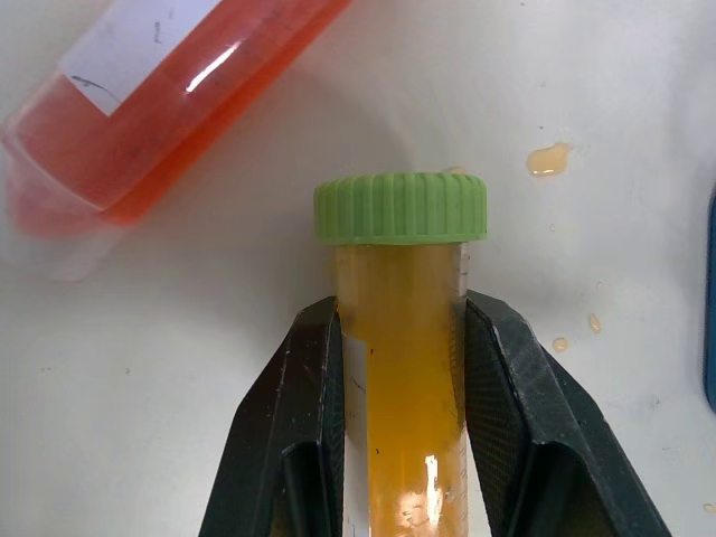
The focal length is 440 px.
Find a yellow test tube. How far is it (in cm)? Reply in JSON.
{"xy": [407, 446], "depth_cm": 8.4}
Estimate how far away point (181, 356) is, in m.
0.099
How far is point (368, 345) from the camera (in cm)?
8.3
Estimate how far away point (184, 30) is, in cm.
6.9
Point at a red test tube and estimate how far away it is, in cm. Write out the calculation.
Location: (169, 101)
Edges: (95, 25), (213, 141)
Size in the image = sqrt((213 - 95)^2 + (141 - 25)^2) = 165 px
True size: about 2.9 cm
Distance from the camera = focal length * true size / size in the image = 440 * 2.9 / 165 = 7.7 cm
